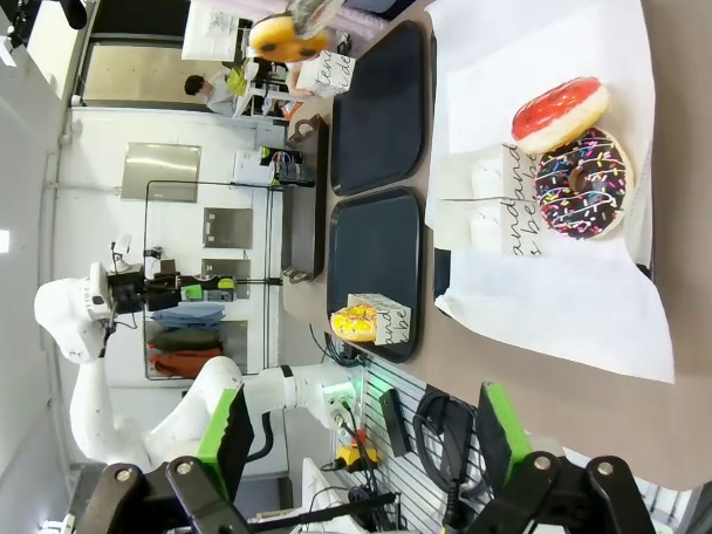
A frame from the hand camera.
In camera coordinates, pixel (x=685, y=314) has a depth of 0.26 metres.
In camera coordinates, pixel (x=561, y=279) has a depth of 0.36 metres.
In camera coordinates, pixel (x=62, y=424) has a depth of 3.53 metres.
